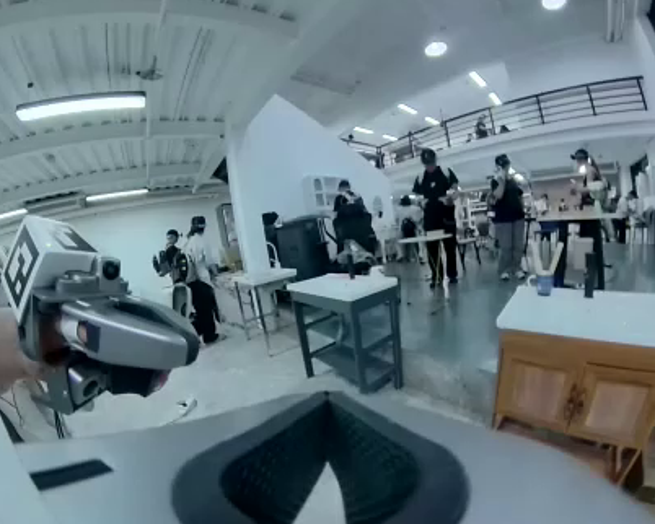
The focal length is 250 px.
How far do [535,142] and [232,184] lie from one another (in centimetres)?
677.5

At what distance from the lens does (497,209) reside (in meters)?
2.578

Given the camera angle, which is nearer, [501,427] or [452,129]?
[501,427]

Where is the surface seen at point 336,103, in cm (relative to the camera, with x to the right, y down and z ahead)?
(31.1, -596.9, 836.5)

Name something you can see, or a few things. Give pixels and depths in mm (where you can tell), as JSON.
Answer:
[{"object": "dark bottle", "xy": [590, 272]}, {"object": "wooden cabinet", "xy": [589, 399]}, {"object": "small blue cup", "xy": [541, 285], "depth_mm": 805}]

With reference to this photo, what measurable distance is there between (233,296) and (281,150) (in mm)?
2543

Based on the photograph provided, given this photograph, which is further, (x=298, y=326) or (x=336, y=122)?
(x=336, y=122)

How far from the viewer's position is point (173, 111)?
2538 millimetres

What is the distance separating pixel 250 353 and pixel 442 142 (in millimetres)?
7868

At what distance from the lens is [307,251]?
2.892 metres

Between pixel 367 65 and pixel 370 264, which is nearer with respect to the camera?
pixel 370 264

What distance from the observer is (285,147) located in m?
4.032

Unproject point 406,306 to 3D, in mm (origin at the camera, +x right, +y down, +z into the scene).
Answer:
(807, 455, 2404)

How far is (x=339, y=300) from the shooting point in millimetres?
1324

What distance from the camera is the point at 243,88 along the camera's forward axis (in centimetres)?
237.9

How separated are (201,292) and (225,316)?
523 millimetres

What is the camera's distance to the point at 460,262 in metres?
3.974

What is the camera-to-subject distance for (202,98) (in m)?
2.452
